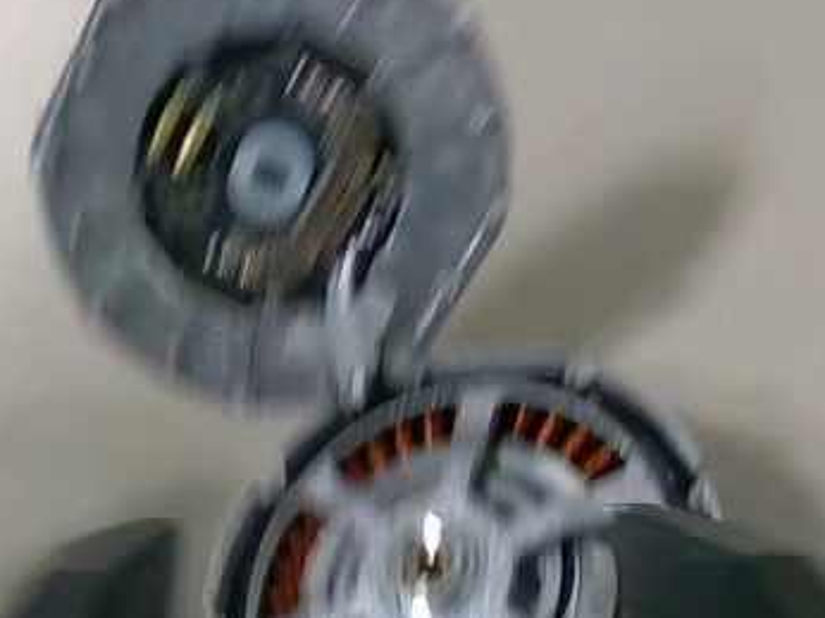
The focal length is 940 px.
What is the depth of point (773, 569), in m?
0.079
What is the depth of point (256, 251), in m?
0.182
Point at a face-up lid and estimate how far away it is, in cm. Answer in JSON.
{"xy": [275, 149], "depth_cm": 17.7}
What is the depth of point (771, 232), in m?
0.192
